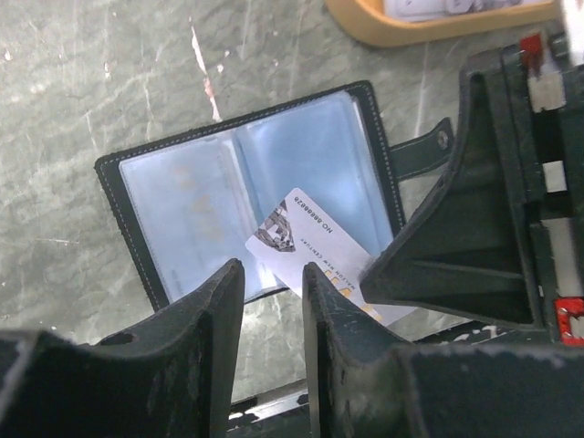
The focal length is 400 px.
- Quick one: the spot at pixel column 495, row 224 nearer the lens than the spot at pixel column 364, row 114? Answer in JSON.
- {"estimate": true}
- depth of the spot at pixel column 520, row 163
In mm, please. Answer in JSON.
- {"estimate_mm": 122}
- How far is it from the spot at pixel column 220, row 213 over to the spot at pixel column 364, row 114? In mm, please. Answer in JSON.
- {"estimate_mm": 99}
